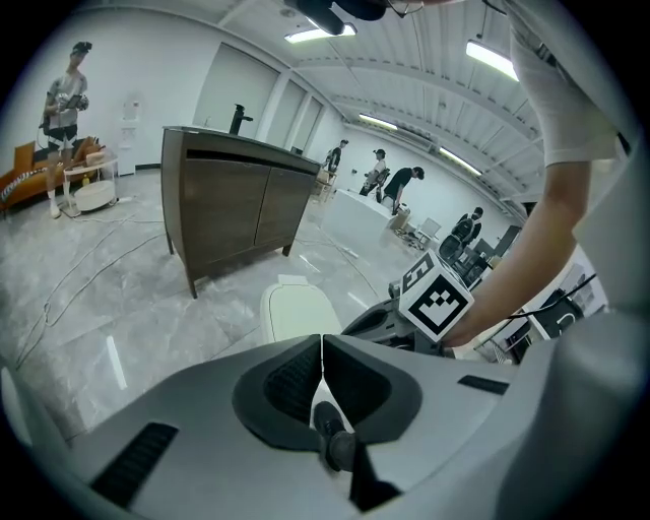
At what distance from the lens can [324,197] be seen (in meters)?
3.715

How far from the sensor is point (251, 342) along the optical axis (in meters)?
0.645

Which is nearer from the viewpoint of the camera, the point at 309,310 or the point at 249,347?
the point at 309,310

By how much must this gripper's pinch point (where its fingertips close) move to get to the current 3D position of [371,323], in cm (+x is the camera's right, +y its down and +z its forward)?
(7.2, 4.5, 11.9)

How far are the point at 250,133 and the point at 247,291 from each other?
3.837m

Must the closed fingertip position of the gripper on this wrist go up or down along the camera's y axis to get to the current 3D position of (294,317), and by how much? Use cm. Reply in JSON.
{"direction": "down", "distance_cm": 9.4}

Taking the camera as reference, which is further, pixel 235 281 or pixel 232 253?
pixel 235 281

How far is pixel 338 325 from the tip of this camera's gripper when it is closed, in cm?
34.9

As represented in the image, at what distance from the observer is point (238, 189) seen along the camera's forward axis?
0.556 metres

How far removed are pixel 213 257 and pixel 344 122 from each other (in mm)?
5957

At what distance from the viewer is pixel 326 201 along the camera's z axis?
3506mm

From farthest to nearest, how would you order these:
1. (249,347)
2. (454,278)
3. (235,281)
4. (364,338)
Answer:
(235,281)
(249,347)
(364,338)
(454,278)

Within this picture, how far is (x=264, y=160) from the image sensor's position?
565mm

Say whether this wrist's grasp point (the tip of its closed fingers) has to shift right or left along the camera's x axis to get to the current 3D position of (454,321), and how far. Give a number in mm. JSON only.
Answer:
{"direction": "right", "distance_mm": 140}

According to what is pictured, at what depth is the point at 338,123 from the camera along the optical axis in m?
4.120

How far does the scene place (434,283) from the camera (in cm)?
13.6

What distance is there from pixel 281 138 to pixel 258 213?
4.160m

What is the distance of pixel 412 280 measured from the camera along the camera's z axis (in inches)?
6.60

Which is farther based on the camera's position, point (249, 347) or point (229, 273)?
point (229, 273)

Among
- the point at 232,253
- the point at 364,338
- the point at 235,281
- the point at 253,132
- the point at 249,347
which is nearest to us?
the point at 364,338

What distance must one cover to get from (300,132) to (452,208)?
507.2 centimetres

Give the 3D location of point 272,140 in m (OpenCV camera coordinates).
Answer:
(-1.244, -3.147, 3.276)

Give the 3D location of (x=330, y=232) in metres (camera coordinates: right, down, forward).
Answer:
(0.125, -0.390, 1.965)

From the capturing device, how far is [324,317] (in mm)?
433

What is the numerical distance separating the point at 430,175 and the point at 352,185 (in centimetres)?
252.5

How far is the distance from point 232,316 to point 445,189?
567.2 centimetres

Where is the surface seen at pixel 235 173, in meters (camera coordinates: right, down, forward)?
(-0.327, -0.340, 0.495)
